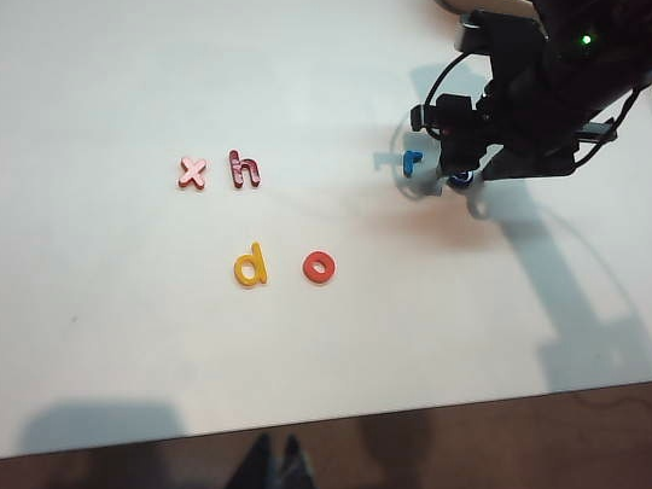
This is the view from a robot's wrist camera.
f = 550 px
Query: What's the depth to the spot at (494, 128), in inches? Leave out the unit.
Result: 15.7
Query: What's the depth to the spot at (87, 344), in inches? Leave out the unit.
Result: 14.7
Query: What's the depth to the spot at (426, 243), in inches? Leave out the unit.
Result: 18.4
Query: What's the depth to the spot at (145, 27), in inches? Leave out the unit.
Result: 18.7
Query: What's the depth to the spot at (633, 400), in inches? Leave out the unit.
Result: 53.5
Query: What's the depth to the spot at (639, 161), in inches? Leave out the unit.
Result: 22.2
